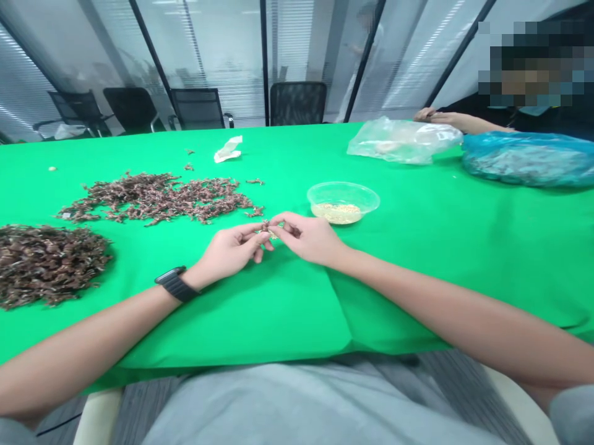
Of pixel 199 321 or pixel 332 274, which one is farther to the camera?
pixel 332 274

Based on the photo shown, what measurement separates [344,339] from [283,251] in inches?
6.86

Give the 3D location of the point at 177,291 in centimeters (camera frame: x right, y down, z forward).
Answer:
(-15.1, 11.8, 22.8)

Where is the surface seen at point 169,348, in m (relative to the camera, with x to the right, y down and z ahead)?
(-0.156, 0.205, 0.218)

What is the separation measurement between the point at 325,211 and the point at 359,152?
1.363 ft

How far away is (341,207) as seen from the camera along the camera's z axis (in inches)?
18.31

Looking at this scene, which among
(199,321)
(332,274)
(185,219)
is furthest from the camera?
(185,219)

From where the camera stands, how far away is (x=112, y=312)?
19.4cm

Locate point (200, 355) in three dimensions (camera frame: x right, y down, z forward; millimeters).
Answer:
(-116, 213, 220)

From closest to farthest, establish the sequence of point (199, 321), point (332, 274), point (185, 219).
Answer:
point (199, 321), point (332, 274), point (185, 219)

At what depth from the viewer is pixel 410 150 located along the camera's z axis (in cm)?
66.8

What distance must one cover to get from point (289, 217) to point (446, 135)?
2.004 feet

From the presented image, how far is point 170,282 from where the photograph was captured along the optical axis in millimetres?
227

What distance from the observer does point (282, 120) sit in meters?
1.481

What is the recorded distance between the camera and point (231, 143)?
25.61 inches

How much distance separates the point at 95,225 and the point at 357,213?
0.575 metres

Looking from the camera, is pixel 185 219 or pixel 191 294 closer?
pixel 191 294

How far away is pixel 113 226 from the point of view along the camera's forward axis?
0.370 metres

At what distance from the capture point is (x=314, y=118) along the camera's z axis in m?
1.515

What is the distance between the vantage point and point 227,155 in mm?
673

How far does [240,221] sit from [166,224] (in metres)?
0.163

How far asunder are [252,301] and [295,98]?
5.622 ft
